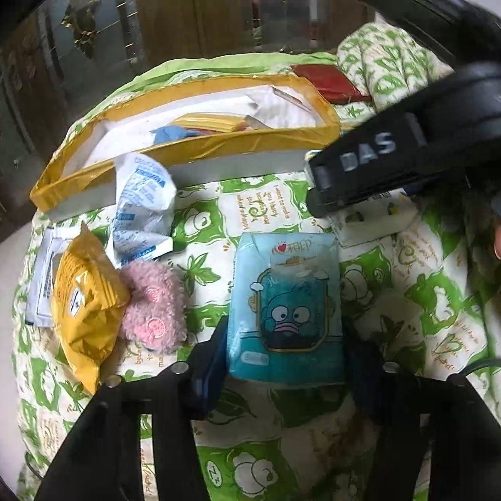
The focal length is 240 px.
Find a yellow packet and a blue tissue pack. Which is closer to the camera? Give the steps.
Yellow packet: at (86, 305), depth ≈ 7.7 cm
Blue tissue pack: at (287, 305), depth ≈ 10.0 cm
Compare the depths: 7.7 < 10.0
Answer: yellow packet
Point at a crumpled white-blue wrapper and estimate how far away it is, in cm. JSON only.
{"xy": [144, 208], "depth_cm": 11.9}
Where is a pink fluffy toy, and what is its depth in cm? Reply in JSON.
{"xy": [156, 305], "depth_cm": 10.0}
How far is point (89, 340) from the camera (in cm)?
8.2
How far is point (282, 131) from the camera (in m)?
0.146
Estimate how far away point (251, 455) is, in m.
0.081
